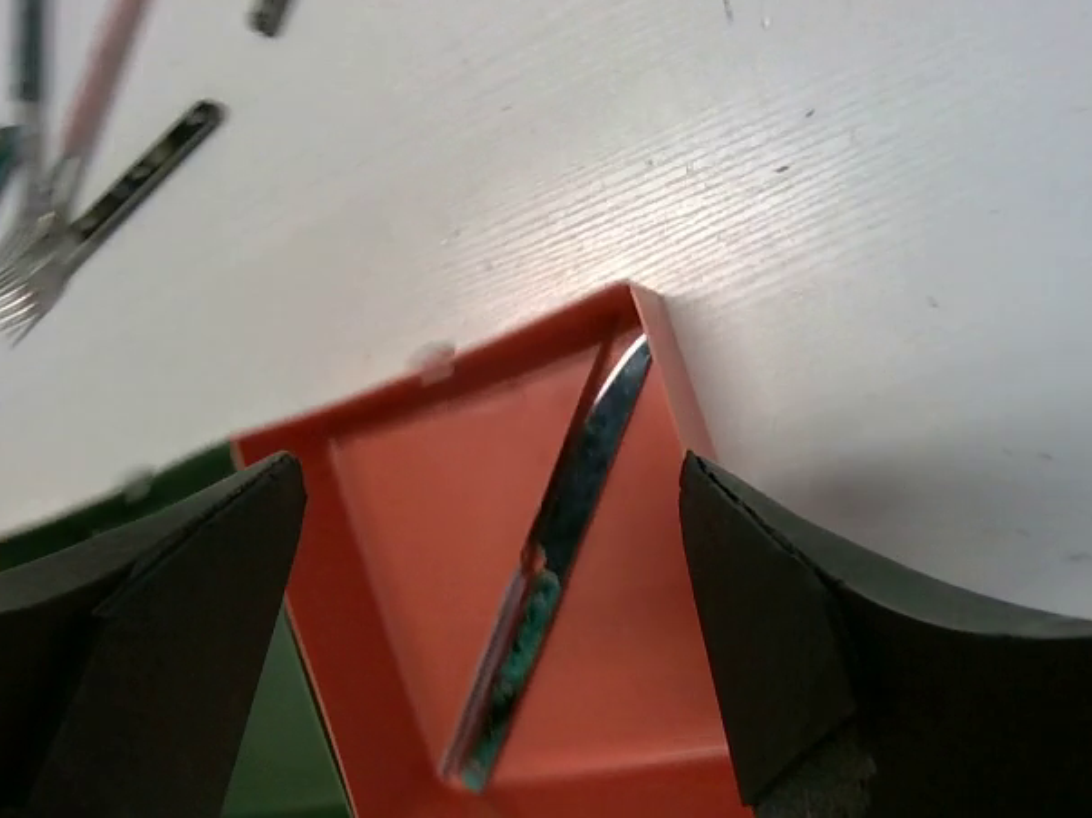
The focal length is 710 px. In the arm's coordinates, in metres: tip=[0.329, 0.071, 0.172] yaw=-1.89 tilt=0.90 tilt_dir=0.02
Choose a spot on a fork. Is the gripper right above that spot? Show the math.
Fork: at (22, 292)
Going straight down, the gripper lands at: (651, 416)
Gap right in the picture ≈ -0.383 m
Gap up in the picture ≈ 0.060 m
Picture right, in the arm's axes = (cos(yaw), sin(yaw)) = (cos(-1.89), sin(-1.89)) = (-0.314, -0.949)
Picture up, in the arm's axes = (-sin(yaw), cos(yaw)) = (0.949, -0.314)
Move = gap right × picture right + gap up × picture up = -0.383 × (-0.314, -0.949) + 0.060 × (0.949, -0.314) = (0.177, 0.345) m
New position = tip + move = (0.329, 0.071) + (0.177, 0.345) = (0.506, 0.416) m
Distance to move = √(0.177² + 0.345²) = 0.388 m
Lined up (within 0.02 m)? 0.388 ≥ 0.02, so no
